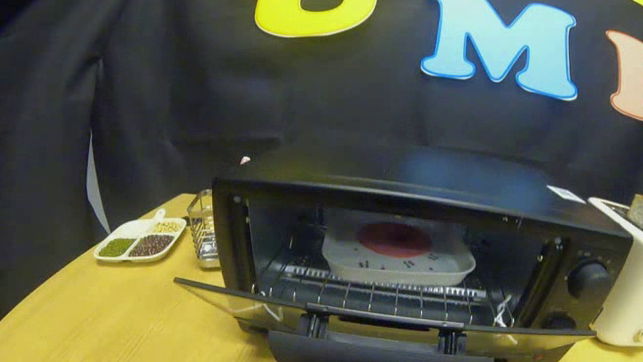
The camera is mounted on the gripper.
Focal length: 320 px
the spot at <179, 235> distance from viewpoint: 49.3 cm
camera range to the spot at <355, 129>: 71.2 cm
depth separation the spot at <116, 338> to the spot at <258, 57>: 44.6 cm
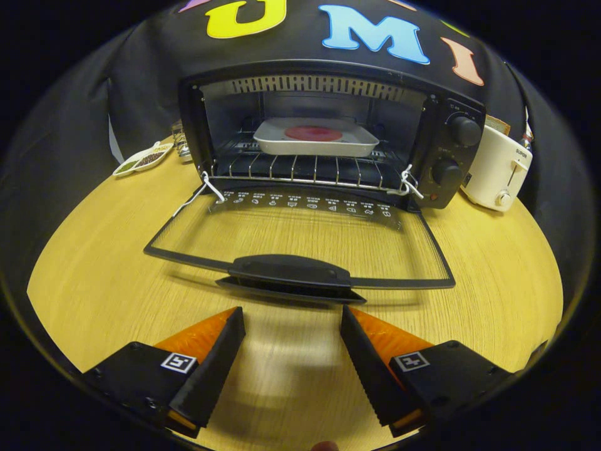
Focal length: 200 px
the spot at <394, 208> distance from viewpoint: 24.1 cm
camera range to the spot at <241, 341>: 12.2 cm
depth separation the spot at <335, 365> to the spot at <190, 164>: 22.3 cm
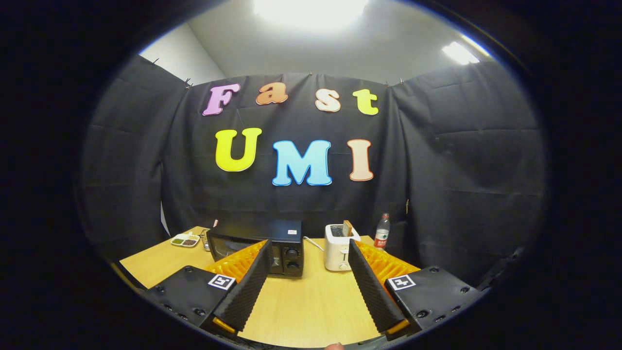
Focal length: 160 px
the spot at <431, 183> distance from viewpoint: 78.7 cm
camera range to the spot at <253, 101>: 97.0 cm
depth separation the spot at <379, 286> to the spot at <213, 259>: 40.8 cm
